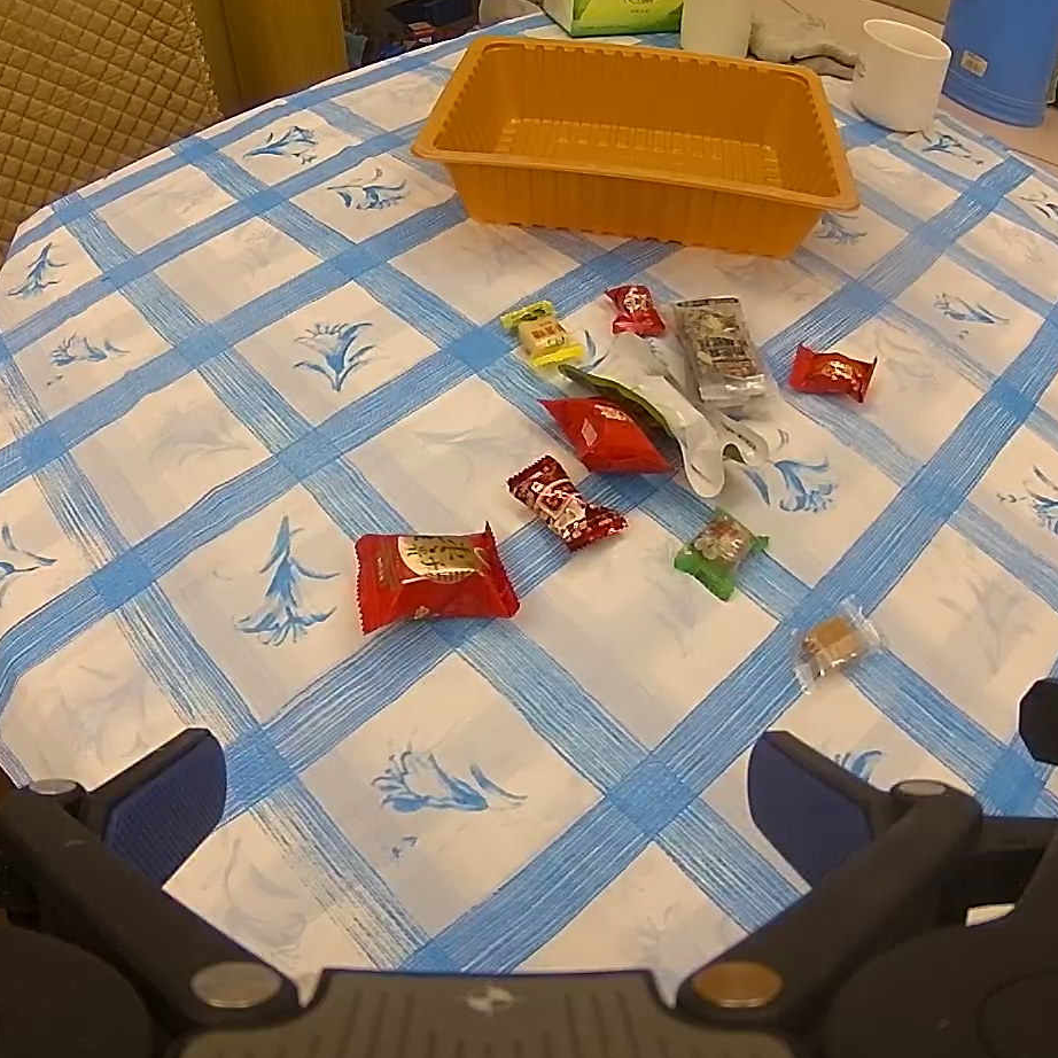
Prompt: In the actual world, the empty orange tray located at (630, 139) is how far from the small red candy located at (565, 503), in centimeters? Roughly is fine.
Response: ~38 centimeters

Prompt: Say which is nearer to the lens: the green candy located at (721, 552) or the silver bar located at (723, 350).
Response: Pretty sure it's the green candy.

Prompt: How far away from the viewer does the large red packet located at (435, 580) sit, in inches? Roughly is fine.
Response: The large red packet located at (435, 580) sits about 14 inches away.

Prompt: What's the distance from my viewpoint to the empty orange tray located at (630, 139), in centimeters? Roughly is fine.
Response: About 62 centimeters.

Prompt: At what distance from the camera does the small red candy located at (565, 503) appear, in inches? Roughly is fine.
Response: Depth: 15 inches.

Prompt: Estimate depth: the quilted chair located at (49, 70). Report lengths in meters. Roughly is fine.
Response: Roughly 0.98 meters.

